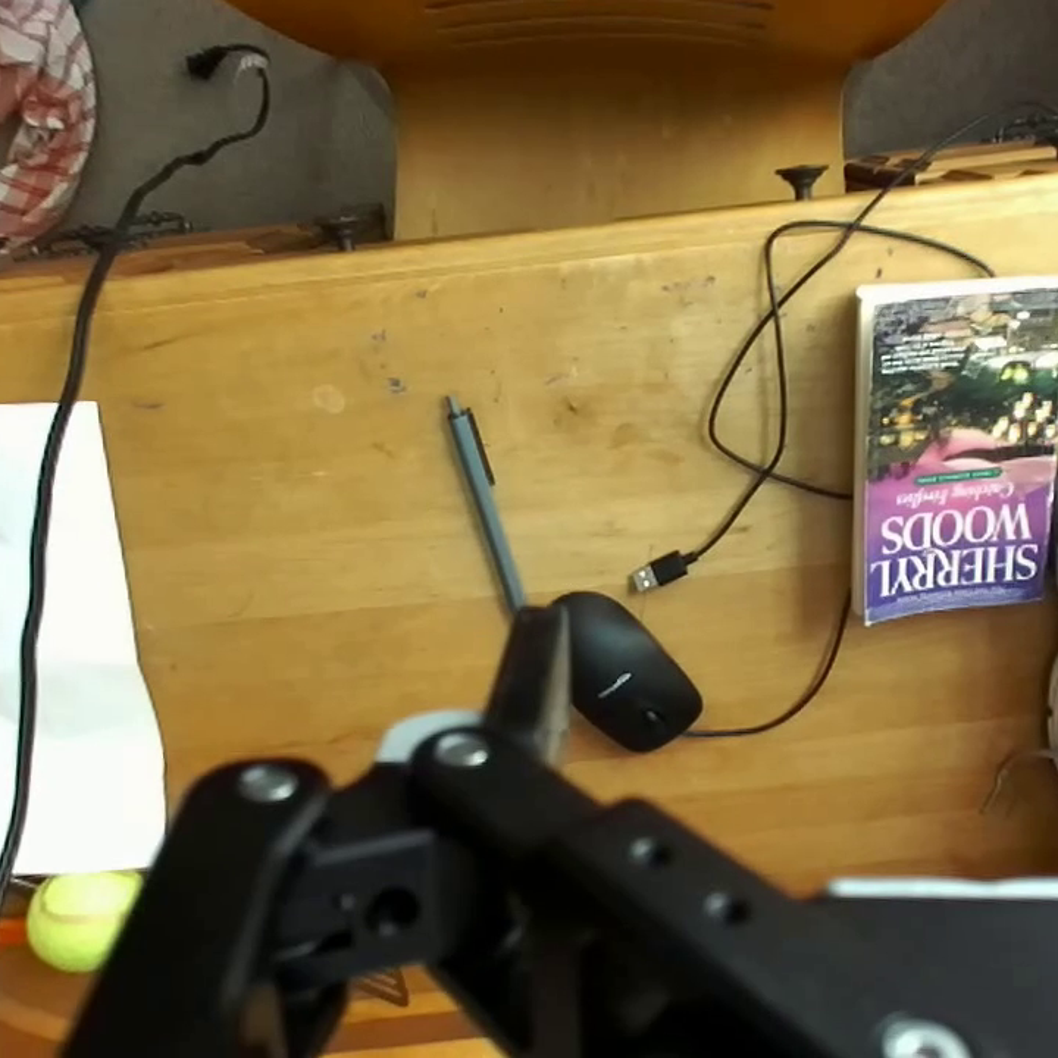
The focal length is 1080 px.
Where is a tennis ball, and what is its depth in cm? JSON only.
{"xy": [81, 919], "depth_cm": 59.9}
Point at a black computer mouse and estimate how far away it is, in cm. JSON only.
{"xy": [626, 673], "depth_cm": 58.3}
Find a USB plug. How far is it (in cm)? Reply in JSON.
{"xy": [661, 572], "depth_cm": 58.6}
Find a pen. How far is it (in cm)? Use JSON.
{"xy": [482, 501], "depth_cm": 56.6}
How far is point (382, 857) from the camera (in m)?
0.11
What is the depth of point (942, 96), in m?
1.35
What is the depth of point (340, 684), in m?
0.61
